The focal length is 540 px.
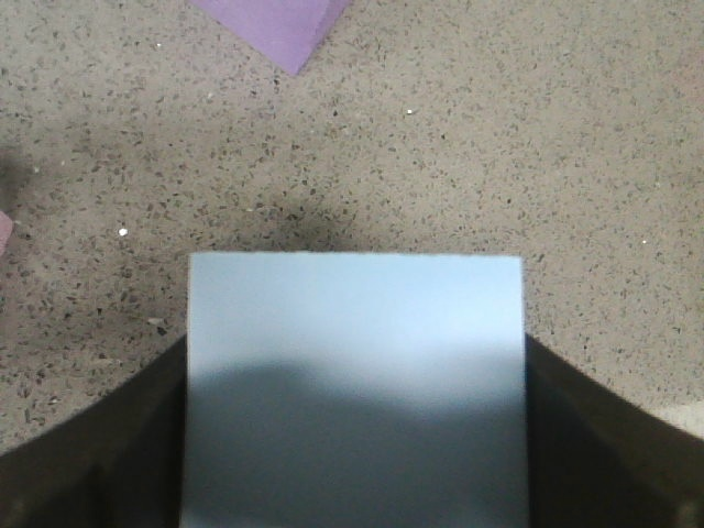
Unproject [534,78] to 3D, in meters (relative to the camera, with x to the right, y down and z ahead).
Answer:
(0.096, -0.086, 0.289)

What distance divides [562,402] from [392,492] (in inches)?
1.30

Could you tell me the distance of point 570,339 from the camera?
0.266 metres

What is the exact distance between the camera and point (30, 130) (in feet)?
0.668

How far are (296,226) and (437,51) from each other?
0.118 metres

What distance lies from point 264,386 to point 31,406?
0.137 meters

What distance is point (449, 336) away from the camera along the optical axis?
0.323 feet

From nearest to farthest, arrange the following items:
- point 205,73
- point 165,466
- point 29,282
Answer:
point 165,466 → point 29,282 → point 205,73

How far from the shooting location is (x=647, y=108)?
0.312 m

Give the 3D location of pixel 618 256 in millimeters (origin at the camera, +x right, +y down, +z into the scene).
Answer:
(140, 9, 286)

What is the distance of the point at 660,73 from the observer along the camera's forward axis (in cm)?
32.1

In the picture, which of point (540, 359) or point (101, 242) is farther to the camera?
point (101, 242)

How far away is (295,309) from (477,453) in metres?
0.041

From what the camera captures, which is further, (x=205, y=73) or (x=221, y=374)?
(x=205, y=73)

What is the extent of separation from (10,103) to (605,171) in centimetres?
28.0

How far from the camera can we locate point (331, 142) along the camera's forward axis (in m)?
0.243

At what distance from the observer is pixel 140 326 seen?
20.4 centimetres

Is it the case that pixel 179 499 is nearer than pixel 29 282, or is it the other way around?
pixel 179 499

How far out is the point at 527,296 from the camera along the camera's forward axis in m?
0.263

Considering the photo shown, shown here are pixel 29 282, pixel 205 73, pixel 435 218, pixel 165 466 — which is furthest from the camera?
pixel 435 218

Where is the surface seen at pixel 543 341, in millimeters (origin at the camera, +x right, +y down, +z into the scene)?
(92, 49, 261)

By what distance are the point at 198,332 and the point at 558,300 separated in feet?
0.708

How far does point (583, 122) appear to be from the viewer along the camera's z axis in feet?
0.967
